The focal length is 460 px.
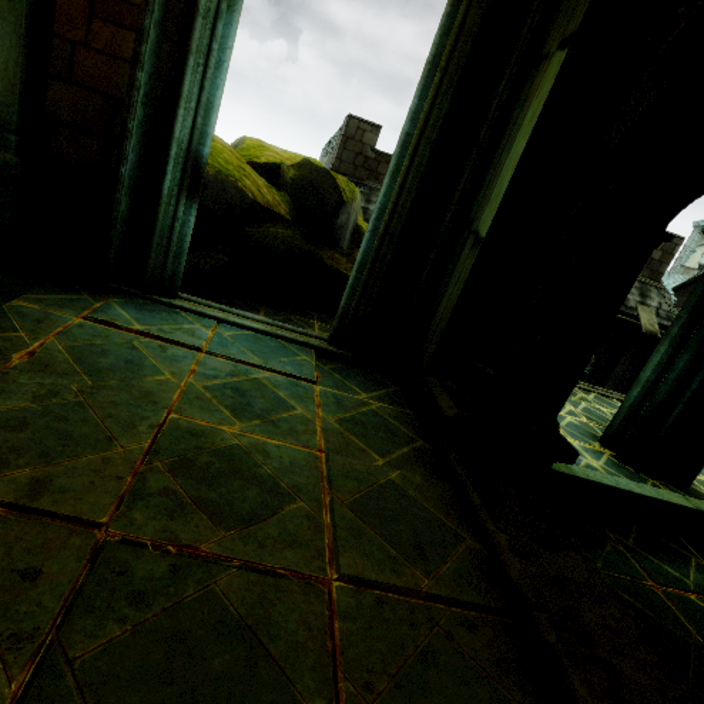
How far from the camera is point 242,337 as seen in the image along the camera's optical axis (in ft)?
15.2

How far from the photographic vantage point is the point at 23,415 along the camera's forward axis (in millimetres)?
2429

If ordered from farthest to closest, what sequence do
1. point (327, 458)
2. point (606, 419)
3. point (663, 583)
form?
point (606, 419), point (663, 583), point (327, 458)

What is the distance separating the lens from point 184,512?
229 centimetres

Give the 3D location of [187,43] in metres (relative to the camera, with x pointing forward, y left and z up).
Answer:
(3.94, 1.48, 2.76)

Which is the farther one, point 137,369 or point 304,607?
point 137,369

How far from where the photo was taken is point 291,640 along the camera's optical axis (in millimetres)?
1915

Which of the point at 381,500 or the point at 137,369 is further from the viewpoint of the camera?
the point at 137,369

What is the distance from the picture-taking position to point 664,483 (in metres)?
6.60

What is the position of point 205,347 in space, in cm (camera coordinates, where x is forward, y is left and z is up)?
(418, 139, 5)

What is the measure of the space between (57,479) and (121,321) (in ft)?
7.04

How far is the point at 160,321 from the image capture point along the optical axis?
426 cm

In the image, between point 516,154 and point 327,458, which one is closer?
point 327,458

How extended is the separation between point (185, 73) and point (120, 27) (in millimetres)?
605

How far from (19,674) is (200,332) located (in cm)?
321

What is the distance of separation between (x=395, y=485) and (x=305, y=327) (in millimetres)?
4666

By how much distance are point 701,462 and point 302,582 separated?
6.57m

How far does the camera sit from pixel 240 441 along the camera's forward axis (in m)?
3.03

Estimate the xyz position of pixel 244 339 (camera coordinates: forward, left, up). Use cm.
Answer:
(458, 112, 12)

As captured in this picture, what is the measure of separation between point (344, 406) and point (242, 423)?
110 centimetres

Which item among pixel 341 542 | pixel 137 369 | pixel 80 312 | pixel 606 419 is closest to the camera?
pixel 341 542

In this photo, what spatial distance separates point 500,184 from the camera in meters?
4.06

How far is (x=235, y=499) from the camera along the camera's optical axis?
251 cm
